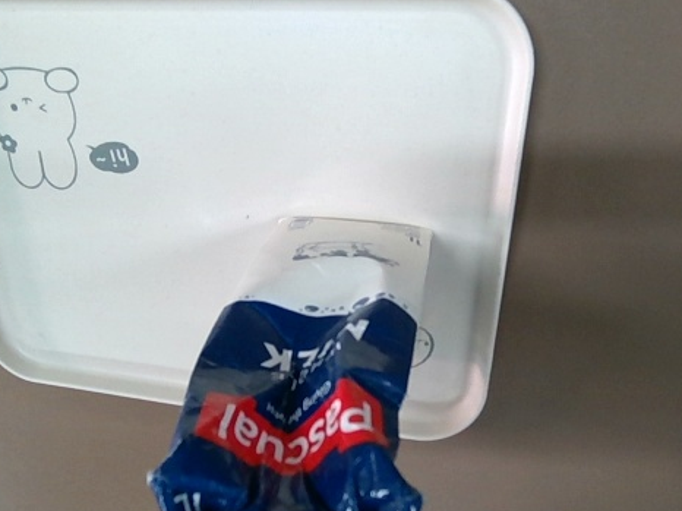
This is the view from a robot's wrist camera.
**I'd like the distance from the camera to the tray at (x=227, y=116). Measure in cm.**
27.9 centimeters

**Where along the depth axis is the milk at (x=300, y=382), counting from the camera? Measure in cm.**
13.8 centimeters

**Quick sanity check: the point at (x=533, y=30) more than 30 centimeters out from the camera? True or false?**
false

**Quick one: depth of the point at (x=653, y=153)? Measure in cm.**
24.4 centimeters

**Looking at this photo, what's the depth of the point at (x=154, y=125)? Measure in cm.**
28.9 centimeters

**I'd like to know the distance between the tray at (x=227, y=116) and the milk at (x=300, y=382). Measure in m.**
0.178 meters

